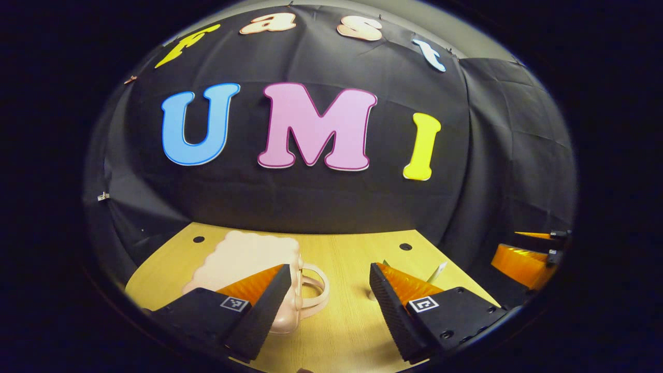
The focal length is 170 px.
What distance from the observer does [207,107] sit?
36.8 cm

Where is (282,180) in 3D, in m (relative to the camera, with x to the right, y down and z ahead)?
(-0.157, -0.037, 0.525)

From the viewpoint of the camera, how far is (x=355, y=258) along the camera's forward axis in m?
0.533

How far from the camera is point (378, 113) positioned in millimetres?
499

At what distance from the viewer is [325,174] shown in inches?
21.19

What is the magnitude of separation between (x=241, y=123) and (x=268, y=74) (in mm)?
207

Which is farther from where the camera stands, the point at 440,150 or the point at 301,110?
the point at 440,150

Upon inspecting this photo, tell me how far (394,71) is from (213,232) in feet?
3.530

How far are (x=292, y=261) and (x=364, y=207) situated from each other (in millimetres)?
381

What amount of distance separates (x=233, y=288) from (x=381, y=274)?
0.115m

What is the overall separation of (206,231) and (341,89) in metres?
0.846

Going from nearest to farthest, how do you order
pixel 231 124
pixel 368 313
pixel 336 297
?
pixel 368 313, pixel 336 297, pixel 231 124

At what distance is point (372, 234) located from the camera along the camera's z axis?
2.287ft

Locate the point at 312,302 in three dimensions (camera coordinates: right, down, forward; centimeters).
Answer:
(-3.5, 24.8, 25.2)

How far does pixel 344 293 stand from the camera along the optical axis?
0.373 metres

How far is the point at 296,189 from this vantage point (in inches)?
21.63

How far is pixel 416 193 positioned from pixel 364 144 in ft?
1.080

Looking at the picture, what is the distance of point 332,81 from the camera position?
0.436 meters

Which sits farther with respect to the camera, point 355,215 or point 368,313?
point 355,215

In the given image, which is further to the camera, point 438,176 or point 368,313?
point 438,176

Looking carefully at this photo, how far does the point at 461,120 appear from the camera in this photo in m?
0.567

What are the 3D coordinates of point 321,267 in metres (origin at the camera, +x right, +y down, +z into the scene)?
(-0.028, 0.284, 0.485)

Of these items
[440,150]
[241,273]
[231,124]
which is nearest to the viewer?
[241,273]
